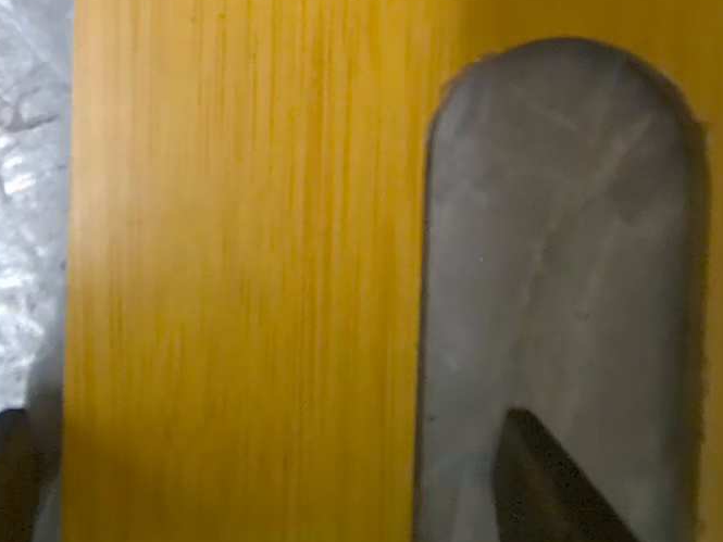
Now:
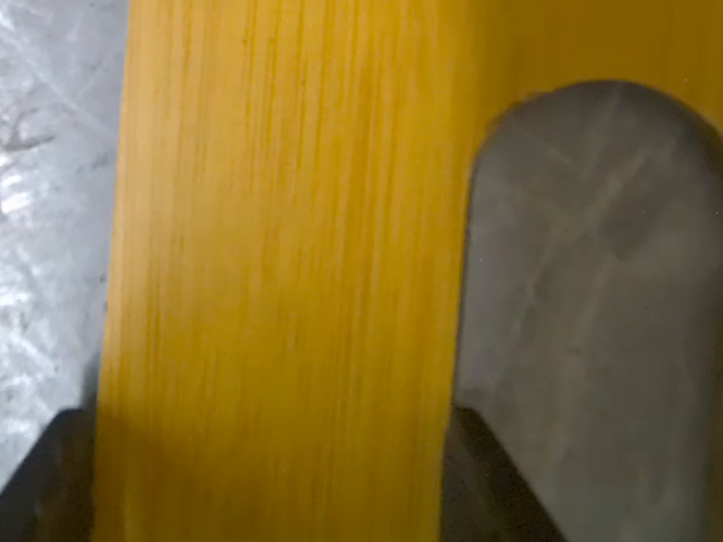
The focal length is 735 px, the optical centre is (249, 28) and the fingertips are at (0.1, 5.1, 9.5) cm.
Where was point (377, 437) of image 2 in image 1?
[345, 407]
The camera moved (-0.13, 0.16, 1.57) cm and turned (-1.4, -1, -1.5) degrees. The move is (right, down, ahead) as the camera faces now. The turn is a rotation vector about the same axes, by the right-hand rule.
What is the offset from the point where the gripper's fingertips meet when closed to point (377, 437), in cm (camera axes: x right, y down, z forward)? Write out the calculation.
Match in image 1: (345, 407)
Lens distortion: small
Corrected for the turn = (345, 407) rotated by (1.4, 1, 1.5) degrees = (347, 388)
Parallax in y = 388 − 437 = -49 px
Pixels from centre = 388 − 28 = 360 px
Depth = (focal length × move down − pixels from centre × move ahead) / parallax = (735 × 0.16 − 360 × 1.57) / (-49) = (117.6 − 565.2) / (-49) = -447.6 / (-49) = 9.1 cm
Right of the camera ≈ 1.6 cm
Down from the camera ≈ 4.7 cm
From the fingertips = (right, down, depth) − fingertips = (1.6, 4.7, 9.1) − (0.1, 5.1, 9.5) = (1.5, -0.4, -0.4) cm
Would closing now pinch that exact spot? yes
